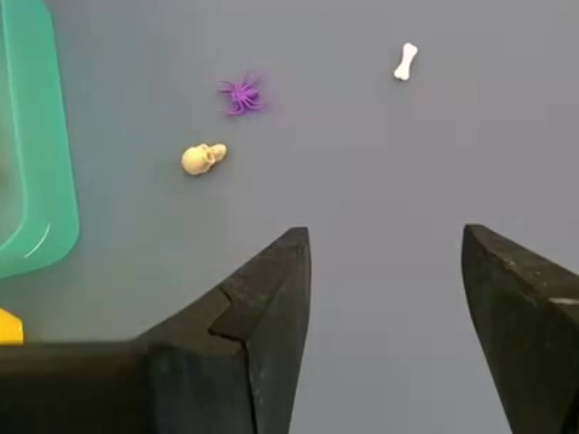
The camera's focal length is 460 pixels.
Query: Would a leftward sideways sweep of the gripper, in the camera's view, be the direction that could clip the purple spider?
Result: yes
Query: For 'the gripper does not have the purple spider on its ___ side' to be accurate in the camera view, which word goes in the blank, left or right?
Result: right
